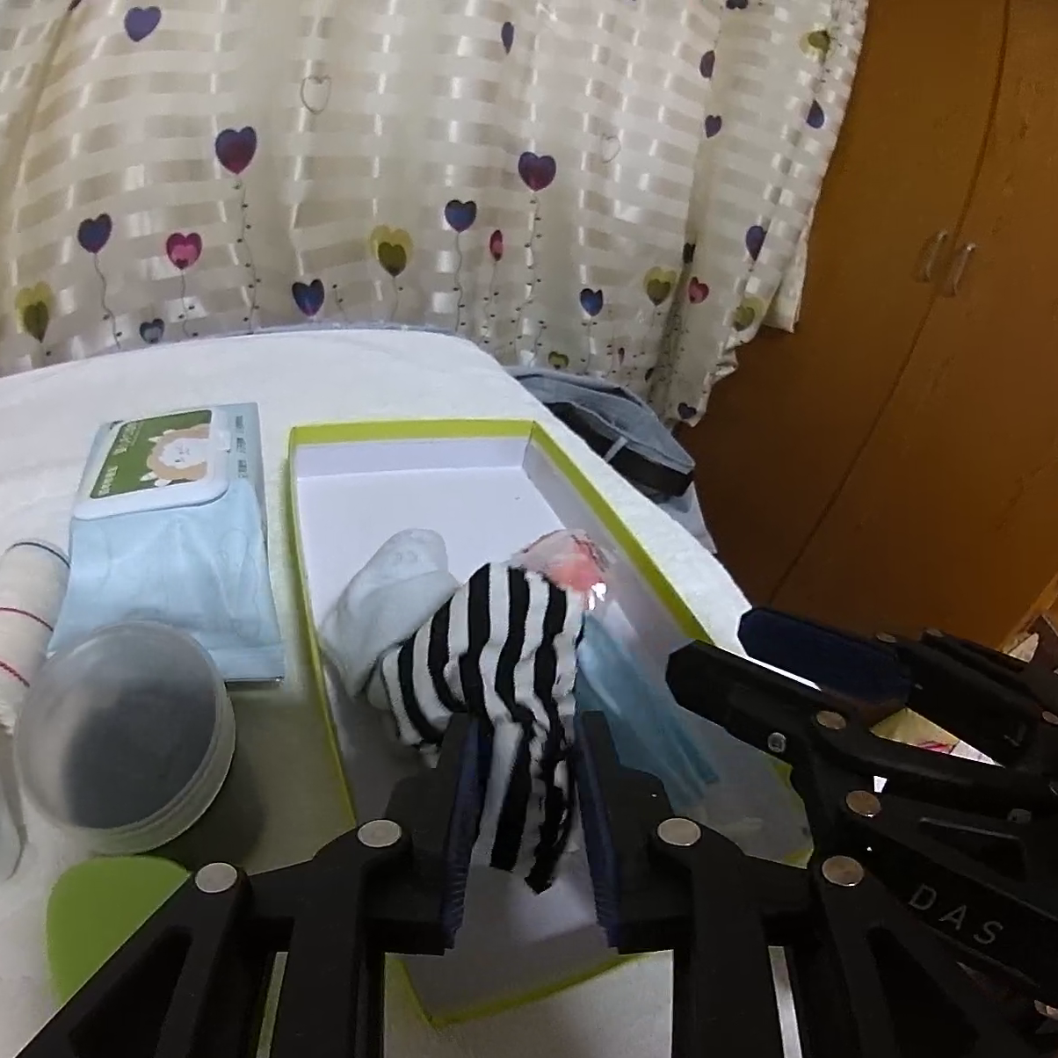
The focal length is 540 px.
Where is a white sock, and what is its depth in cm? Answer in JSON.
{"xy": [393, 590], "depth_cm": 17.5}
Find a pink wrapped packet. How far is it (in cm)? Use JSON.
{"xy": [568, 559], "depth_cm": 23.4}
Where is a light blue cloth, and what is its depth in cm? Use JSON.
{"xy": [173, 590], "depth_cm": 15.3}
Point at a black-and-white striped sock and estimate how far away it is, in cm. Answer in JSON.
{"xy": [498, 660], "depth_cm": 13.7}
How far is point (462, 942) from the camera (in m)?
0.142
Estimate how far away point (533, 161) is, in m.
0.615
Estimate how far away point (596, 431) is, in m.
0.662
